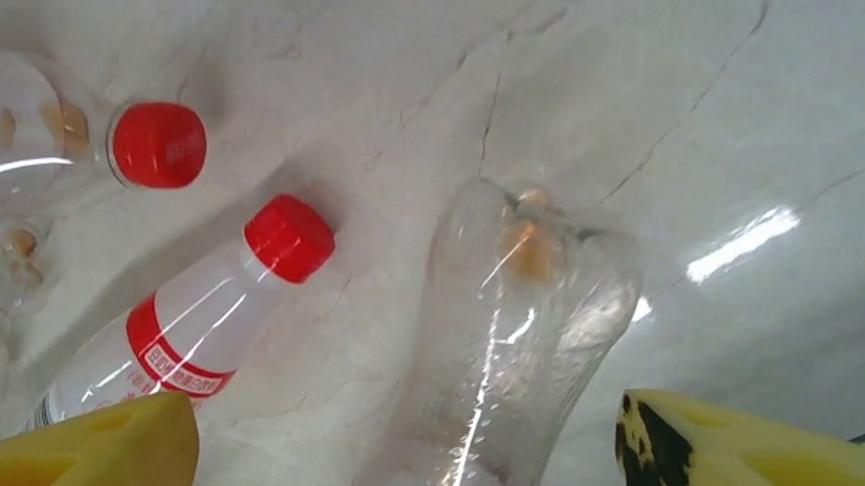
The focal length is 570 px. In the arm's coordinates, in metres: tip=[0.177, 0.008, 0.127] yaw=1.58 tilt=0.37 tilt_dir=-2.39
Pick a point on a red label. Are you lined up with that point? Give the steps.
Red label: pixel (165, 366)
Spot straight below the gripper: (482, 250)
Offset right in the picture ≈ -0.106 m
Offset up in the picture ≈ -0.040 m
Picture right, in the arm's axes = (cos(yaw), sin(yaw)) = (cos(1.58), sin(1.58)) = (-0.009, 1.000)
Picture up, in the arm's axes = (-sin(yaw), cos(yaw)) = (-1.000, -0.009)
Move = offset right × picture right + offset up × picture up = -0.106 × (-0.009, 1.000) + (-0.040) × (-1.000, -0.009) = (0.041, -0.106) m
New position = tip + move = (0.177, 0.008) + (0.041, -0.106) = (0.218, -0.098) m
Length of the move = √(0.041² + (-0.106)²) = 0.114 m
Lined up (within 0.02 m)? 0.114 ≥ 0.02, so no
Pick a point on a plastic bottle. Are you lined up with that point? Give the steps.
Plastic bottle: pixel (185, 340)
Spot straight below the gripper: (482, 250)
Offset right in the picture ≈ -0.100 m
Offset up in the picture ≈ -0.031 m
Picture right, in the arm's axes = (cos(yaw), sin(yaw)) = (cos(1.58), sin(1.58)) = (-0.009, 1.000)
Picture up, in the arm's axes = (-sin(yaw), cos(yaw)) = (-1.000, -0.009)
Move = offset right × picture right + offset up × picture up = -0.100 × (-0.009, 1.000) + (-0.031) × (-1.000, -0.009) = (0.032, -0.100) m
New position = tip + move = (0.177, 0.008) + (0.032, -0.100) = (0.209, -0.092) m
Length of the move = √(0.032² + (-0.100)²) = 0.105 m
Lined up (within 0.02 m)? 0.105 ≥ 0.02, so no
